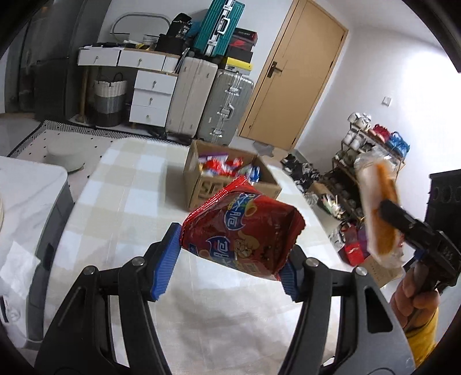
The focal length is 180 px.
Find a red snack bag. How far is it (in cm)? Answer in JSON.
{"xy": [245, 230], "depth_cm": 10.0}
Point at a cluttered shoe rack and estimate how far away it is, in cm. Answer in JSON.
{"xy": [356, 142], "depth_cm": 137.2}
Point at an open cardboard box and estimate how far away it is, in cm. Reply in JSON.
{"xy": [207, 184], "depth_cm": 33.2}
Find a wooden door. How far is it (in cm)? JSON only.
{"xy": [294, 75], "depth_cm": 189.5}
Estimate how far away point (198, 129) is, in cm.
161.0
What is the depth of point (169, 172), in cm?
47.5
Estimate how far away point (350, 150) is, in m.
1.564
